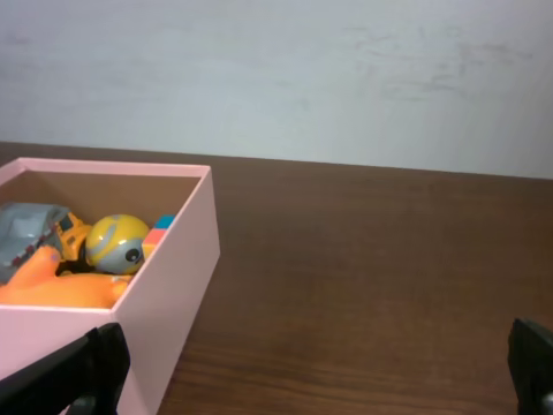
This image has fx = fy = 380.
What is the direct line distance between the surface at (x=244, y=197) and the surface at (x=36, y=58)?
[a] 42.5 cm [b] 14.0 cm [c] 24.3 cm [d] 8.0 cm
a

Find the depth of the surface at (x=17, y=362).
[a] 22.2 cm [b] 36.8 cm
a

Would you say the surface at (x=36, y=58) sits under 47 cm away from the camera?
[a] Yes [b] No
b

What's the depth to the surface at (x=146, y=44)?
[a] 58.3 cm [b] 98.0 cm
a

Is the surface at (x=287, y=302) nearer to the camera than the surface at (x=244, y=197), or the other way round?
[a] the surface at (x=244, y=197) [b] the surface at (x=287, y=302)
b

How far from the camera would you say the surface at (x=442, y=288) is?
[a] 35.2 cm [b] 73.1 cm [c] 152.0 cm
a

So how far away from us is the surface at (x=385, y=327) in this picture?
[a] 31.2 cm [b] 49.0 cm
a

